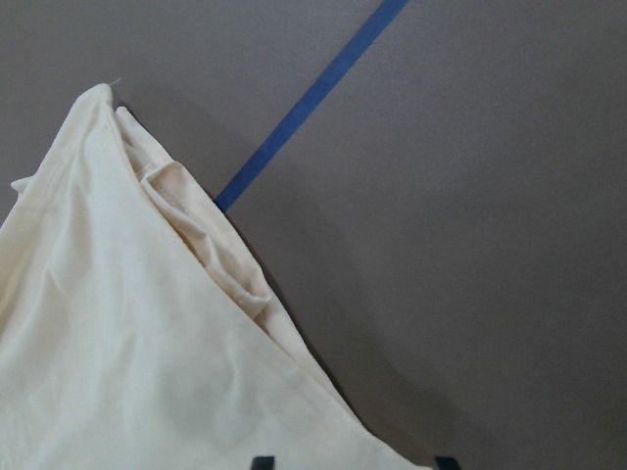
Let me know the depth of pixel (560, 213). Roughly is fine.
0.17 m.
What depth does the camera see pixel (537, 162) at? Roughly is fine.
0.18 m.
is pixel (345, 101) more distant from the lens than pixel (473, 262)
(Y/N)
Y.
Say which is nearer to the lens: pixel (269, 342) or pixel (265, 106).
Pixel (269, 342).
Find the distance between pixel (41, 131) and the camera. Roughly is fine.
0.31 m.
